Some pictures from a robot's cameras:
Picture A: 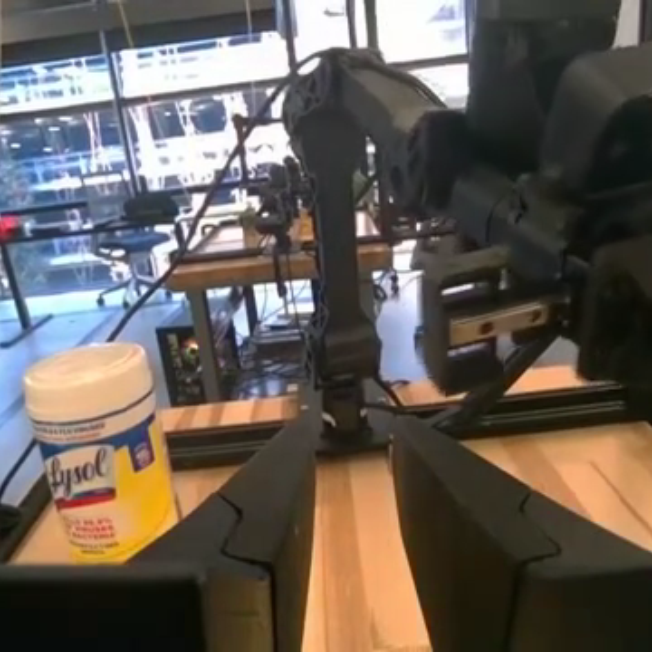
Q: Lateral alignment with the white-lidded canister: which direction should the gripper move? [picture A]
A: left
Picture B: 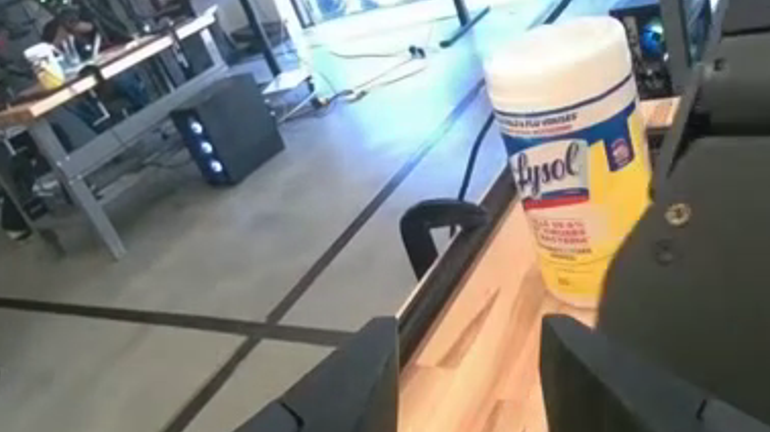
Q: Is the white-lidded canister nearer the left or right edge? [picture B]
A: right
